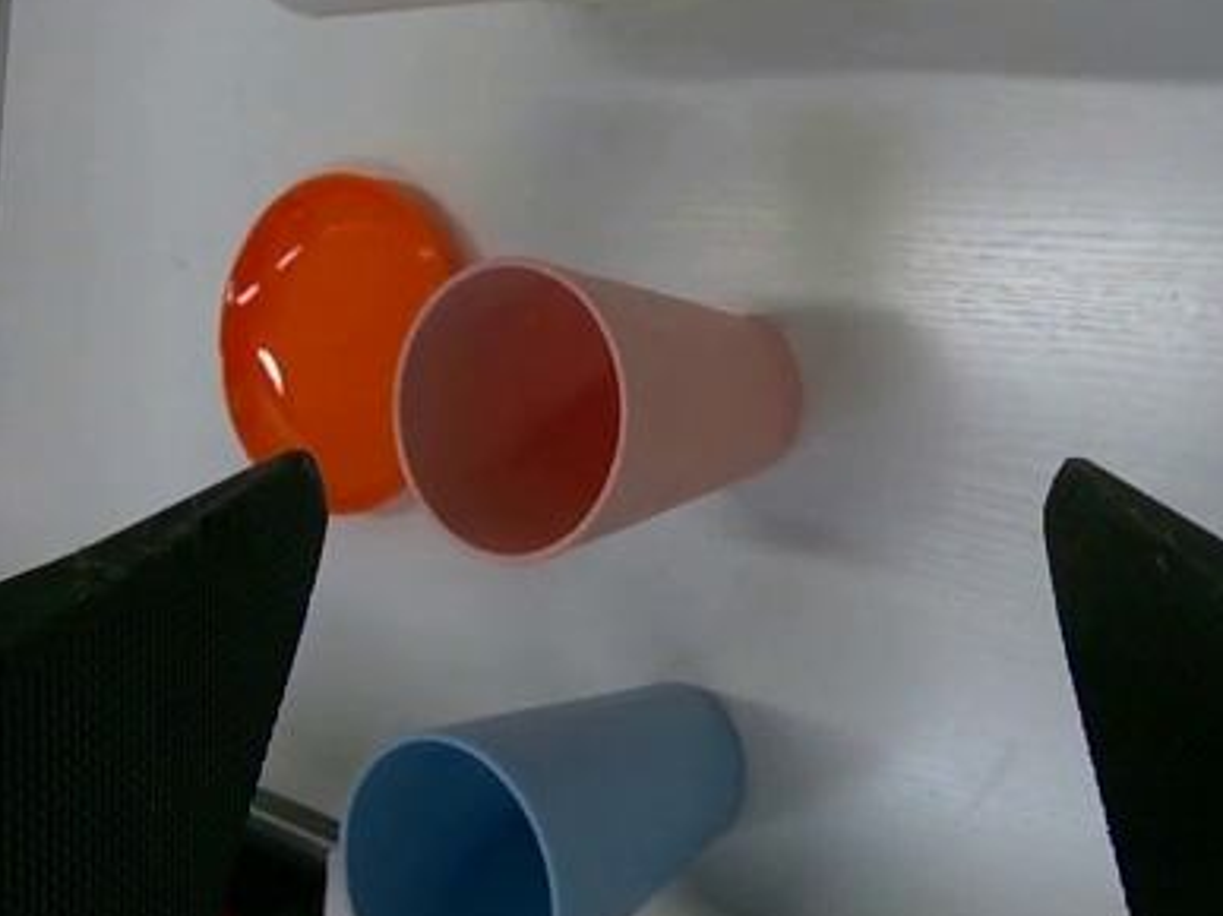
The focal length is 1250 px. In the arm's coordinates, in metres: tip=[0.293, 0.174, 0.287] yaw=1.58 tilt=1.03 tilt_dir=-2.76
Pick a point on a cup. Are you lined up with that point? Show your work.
Cup: at (564, 844)
Going straight down, the gripper lands at: (1188, 426)
Error right in the picture ≈ -0.145 m
Error up in the picture ≈ -0.116 m
Picture right, in the arm's axes = (cos(yaw), sin(yaw)) = (cos(1.58), sin(1.58)) = (-0.009, 1.000)
Picture up, in the arm's axes = (-sin(yaw), cos(yaw)) = (-1.000, -0.009)
Move = error right × picture right + error up × picture up = -0.145 × (-0.009, 1.000) + (-0.116) × (-1.000, -0.009) = (0.117, -0.144) m
Goal = tip + move = (0.293, 0.174) + (0.117, -0.144) = (0.410, 0.030) m
Length of the move = √(0.117² + (-0.144)²) = 0.186 m
Lined up (within 0.02 m)? 0.186 ≥ 0.02, so no
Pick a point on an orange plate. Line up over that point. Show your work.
Orange plate: at (346, 254)
Going straight down, the gripper lands at: (1188, 426)
Error right in the picture ≈ -0.358 m
Error up in the picture ≈ 0.073 m
Picture right, in the arm's axes = (cos(yaw), sin(yaw)) = (cos(1.58), sin(1.58)) = (-0.009, 1.000)
Picture up, in the arm's axes = (-sin(yaw), cos(yaw)) = (-1.000, -0.009)
Move = error right × picture right + error up × picture up = -0.358 × (-0.009, 1.000) + 0.073 × (-1.000, -0.009) = (-0.070, -0.359) m
Goal = tip + move = (0.293, 0.174) + (-0.070, -0.359) = (0.223, -0.185) m
Length of the move = √((-0.070)² + (-0.359)²) = 0.366 m
Lined up to begin with (within 0.02 m)? 0.366 ≥ 0.02, so no
